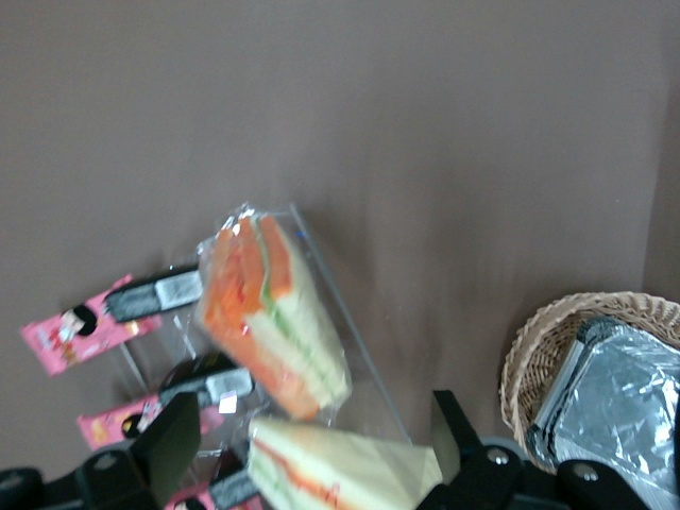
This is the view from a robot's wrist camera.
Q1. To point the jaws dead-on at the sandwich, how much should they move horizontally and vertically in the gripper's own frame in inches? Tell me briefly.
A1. 1.0 in to the left and 0.7 in up.

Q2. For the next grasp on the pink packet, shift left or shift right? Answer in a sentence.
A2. Pretty sure it's left.

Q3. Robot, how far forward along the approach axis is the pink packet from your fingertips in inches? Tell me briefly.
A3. 8.3 in along the approach axis.

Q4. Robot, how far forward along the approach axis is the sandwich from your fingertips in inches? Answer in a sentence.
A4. It's 1.8 in.

